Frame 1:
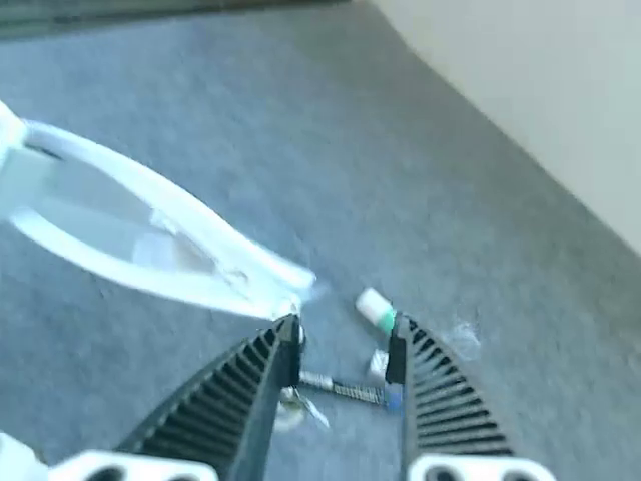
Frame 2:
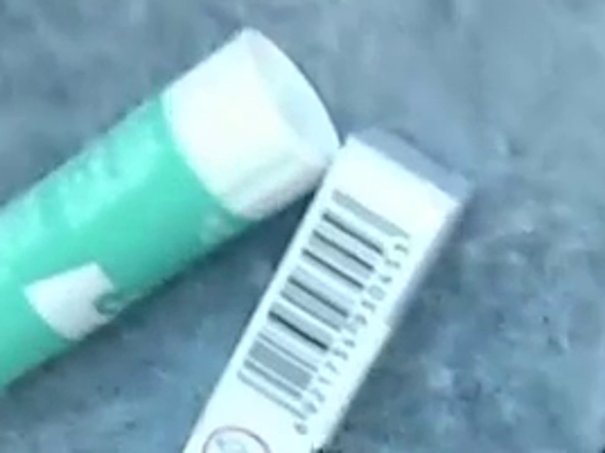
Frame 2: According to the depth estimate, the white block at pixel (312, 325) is 4.9 inches from the camera.
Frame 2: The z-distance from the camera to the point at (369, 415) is 5.5 inches.
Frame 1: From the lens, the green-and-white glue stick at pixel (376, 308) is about 13.3 inches away.
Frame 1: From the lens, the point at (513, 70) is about 19.2 inches away.
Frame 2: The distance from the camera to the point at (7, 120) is 5.8 inches.
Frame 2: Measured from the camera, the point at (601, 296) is 5.0 inches away.
